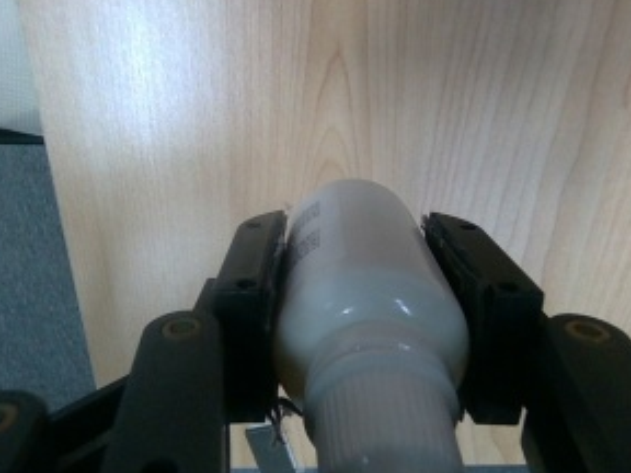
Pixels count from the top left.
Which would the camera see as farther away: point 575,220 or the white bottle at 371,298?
point 575,220
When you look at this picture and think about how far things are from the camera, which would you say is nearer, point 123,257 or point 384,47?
point 384,47
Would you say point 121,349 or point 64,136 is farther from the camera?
point 121,349
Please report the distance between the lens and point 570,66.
about 0.202 m
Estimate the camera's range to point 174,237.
about 0.227 m
